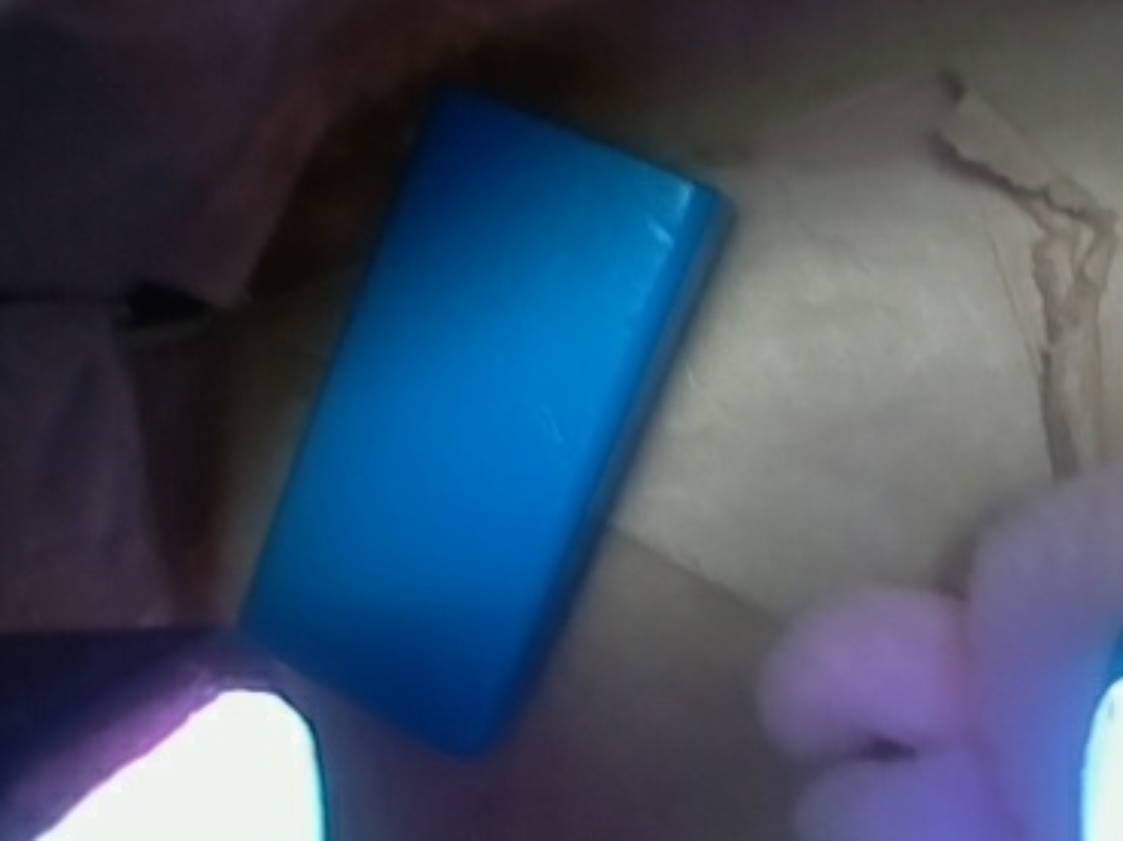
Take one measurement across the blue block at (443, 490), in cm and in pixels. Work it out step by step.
Actual span ≈ 6.5 cm
Endpoints: (354, 699), (594, 141)
Apparent span = √((594 - 354)² + (699 - 141)²) = 607 px
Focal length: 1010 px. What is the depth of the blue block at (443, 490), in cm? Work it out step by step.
Depth = focal length × actual span / apparent span = 1010 × 6.5 / 607 = 10.8 cm
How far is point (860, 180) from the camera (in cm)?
11.4
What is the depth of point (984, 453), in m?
0.110
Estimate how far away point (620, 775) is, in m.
0.117
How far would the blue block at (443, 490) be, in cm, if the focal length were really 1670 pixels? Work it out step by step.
Depth = focal length × actual span / apparent span = 1670 × 6.5 / 607 = 17.9 cm
